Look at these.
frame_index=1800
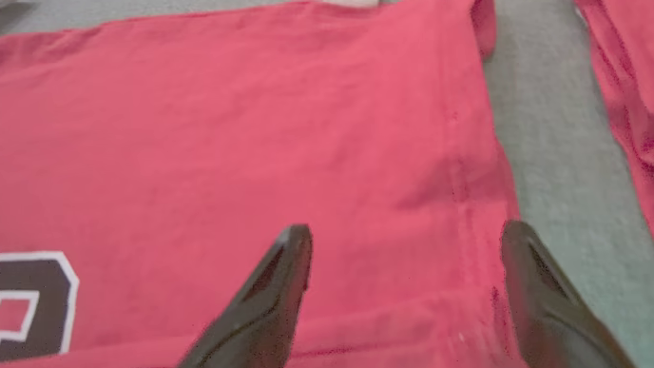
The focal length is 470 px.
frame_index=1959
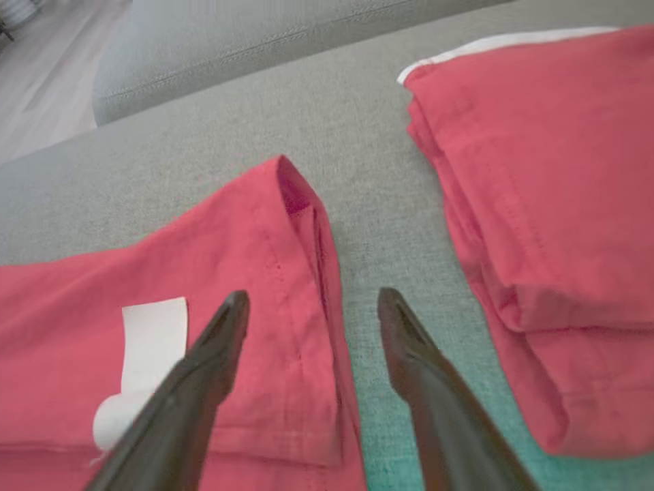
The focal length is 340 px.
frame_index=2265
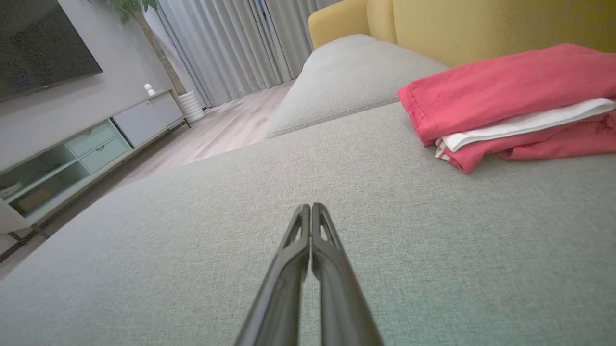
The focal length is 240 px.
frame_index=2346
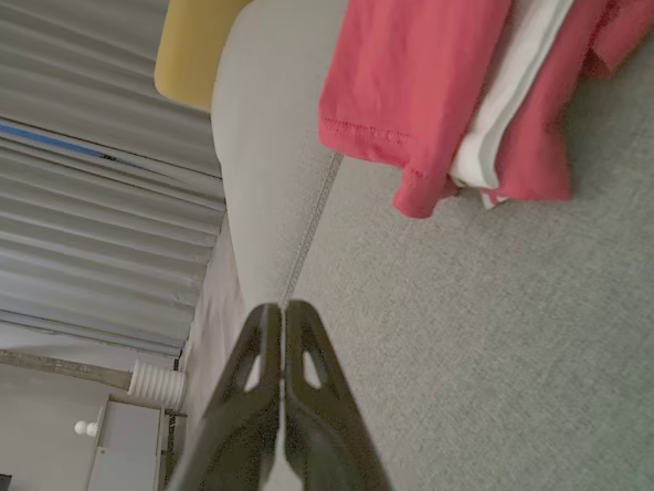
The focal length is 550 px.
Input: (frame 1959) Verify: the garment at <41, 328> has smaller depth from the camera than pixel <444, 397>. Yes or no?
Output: No
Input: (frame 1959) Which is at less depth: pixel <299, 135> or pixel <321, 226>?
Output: Pixel <321, 226>
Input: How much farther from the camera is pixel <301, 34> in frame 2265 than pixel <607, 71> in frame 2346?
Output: 299.9 centimeters
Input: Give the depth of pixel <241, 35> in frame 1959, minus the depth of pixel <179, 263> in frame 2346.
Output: -353.8 centimeters
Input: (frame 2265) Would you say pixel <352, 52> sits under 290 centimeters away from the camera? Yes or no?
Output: Yes
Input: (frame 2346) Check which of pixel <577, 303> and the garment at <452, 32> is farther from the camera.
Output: The garment at <452, 32>
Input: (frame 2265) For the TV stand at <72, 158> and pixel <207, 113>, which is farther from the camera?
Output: Pixel <207, 113>
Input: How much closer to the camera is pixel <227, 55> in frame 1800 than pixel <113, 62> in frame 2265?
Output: 221.8 centimeters
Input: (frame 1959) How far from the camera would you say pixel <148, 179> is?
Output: Roughly 21.1 centimeters
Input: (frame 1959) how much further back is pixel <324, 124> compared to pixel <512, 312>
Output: Roughly 9.2 centimeters
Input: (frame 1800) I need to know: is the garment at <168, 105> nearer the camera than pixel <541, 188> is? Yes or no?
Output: No
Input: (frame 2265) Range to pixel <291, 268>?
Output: Roughly 7.2 centimeters
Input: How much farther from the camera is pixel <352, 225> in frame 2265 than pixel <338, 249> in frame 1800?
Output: 6.0 centimeters
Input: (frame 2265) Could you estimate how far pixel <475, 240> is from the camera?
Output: Roughly 16.6 centimeters
